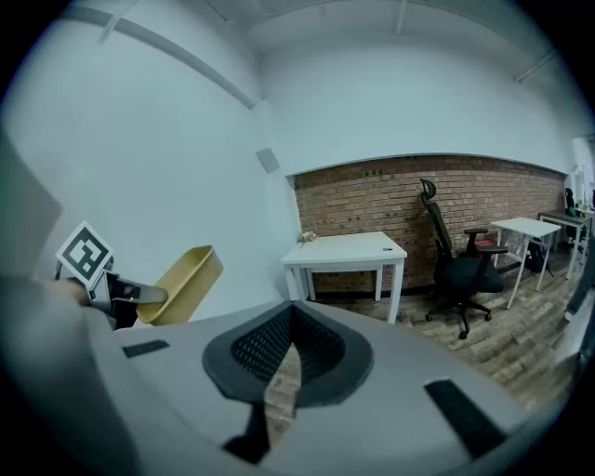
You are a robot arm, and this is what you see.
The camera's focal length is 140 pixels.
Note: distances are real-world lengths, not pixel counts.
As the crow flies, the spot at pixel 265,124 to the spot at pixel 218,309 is 148 centimeters.
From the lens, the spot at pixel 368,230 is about 130 centimeters away.
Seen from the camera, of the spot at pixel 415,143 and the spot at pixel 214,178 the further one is the spot at pixel 415,143.
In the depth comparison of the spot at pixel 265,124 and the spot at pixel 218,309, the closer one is the spot at pixel 218,309.
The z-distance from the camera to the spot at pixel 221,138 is 75 centimeters.
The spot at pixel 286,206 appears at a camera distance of 129 centimeters.
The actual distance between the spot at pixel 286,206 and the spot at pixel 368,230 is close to 83 centimeters.
